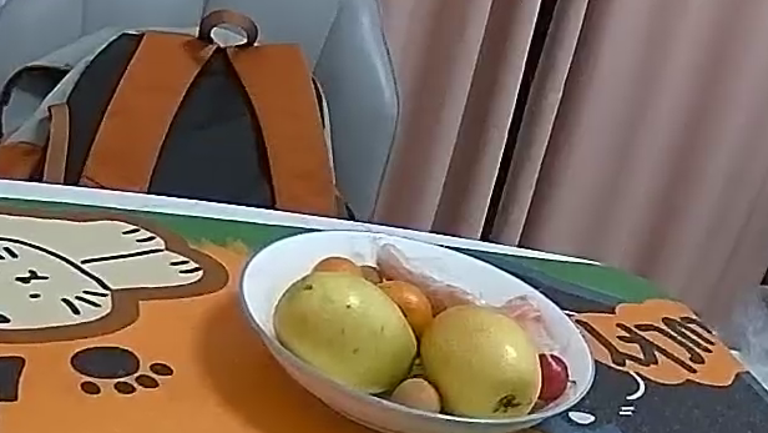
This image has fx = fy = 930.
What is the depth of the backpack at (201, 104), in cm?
100.0
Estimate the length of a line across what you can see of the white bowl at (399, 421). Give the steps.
Actual span ~ 20.2 cm
Edge pixels: (240, 284), (584, 394)
Span in pixels = sqrt((584 - 240)**2 + (394 - 284)**2) = 361 px
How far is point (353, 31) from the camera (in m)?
1.010
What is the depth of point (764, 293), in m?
2.146
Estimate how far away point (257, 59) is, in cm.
96.5
